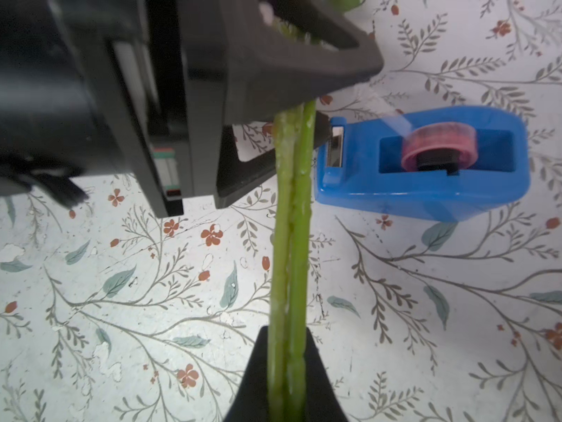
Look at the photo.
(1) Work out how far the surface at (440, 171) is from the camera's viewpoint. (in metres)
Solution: 0.13 metres
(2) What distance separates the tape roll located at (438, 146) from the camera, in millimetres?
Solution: 123 millimetres
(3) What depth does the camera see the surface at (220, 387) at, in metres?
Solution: 0.17 metres
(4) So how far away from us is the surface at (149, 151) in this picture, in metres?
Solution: 0.07 metres
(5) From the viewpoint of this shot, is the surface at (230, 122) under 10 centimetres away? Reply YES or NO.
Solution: YES
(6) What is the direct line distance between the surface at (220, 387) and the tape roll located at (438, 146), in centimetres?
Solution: 20 centimetres
